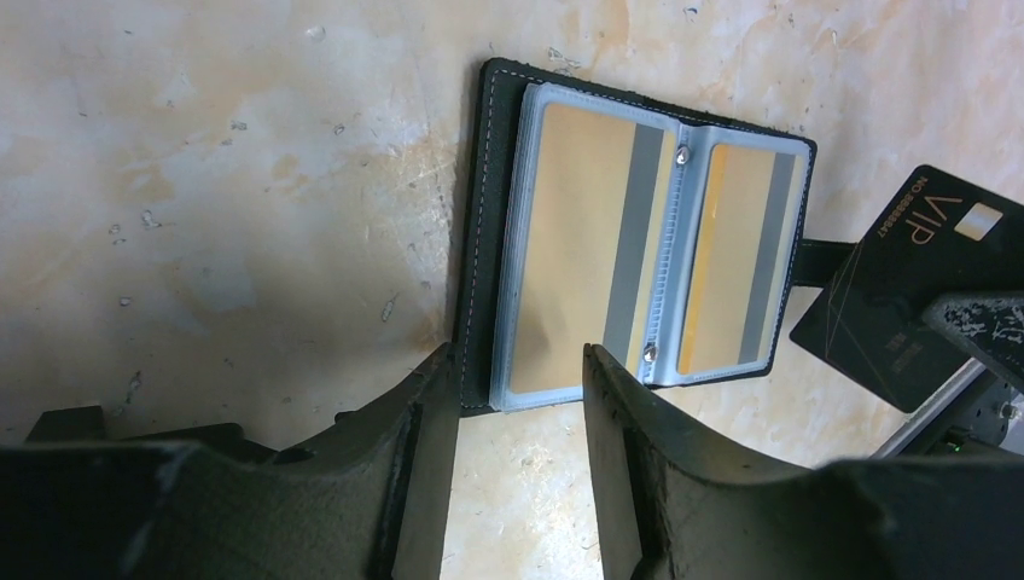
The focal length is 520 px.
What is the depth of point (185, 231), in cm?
11.8
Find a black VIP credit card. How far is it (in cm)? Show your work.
Location: (940, 247)
Endpoints: (853, 379), (994, 195)
Apparent size = sqrt((994 - 853)**2 + (379 - 195)**2) = 232 px
Actual size ~ 8.3 cm
Depth = focal length * actual size / apparent size = 520 * 8.3 / 232 = 18.6 cm
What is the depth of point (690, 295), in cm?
19.1
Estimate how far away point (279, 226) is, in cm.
12.7
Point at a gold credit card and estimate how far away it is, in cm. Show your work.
Location: (755, 175)
Endpoints: (723, 369), (760, 149)
Apparent size = sqrt((760 - 723)**2 + (369 - 149)**2) = 223 px
Actual size ~ 8.6 cm
Depth = focal length * actual size / apparent size = 520 * 8.6 / 223 = 20.1 cm
